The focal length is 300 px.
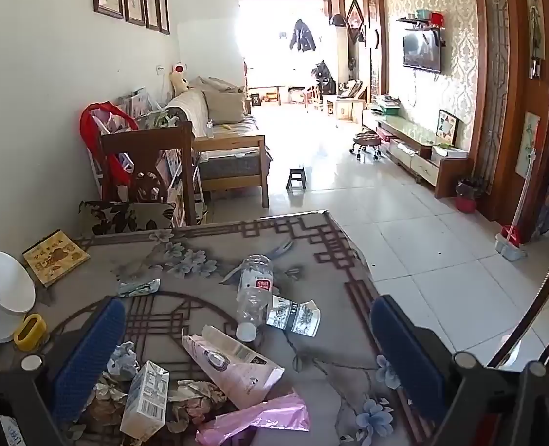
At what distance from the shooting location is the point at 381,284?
63.27 inches

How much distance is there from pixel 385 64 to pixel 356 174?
6.192 feet

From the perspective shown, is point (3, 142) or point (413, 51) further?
point (413, 51)

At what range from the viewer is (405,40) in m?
2.779

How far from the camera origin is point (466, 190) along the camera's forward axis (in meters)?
2.107

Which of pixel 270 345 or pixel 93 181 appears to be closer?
pixel 270 345

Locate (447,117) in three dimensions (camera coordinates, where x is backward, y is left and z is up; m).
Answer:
(-2.502, -1.752, 1.021)

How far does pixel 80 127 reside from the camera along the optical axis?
1022 millimetres

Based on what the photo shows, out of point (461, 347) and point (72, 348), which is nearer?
point (72, 348)

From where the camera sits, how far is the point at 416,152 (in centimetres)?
268.5

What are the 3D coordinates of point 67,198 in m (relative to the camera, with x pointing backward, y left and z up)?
(-0.932, 0.776, 0.088)

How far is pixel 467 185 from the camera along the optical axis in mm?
2110

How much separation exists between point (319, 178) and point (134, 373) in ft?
8.718

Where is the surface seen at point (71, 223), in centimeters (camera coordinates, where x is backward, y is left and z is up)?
(-95.2, 76.6, -0.9)

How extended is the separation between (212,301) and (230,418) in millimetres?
271

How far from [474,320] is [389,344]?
165.4 cm

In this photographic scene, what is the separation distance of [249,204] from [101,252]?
5.932 ft

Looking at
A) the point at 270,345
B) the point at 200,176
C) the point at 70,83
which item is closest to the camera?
the point at 270,345

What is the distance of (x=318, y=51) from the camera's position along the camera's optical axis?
15.601ft

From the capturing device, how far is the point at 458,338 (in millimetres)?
1219

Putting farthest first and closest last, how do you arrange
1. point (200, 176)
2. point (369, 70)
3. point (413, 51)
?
point (369, 70) → point (413, 51) → point (200, 176)

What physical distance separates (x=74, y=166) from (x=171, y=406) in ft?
3.454

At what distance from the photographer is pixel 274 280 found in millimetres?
598
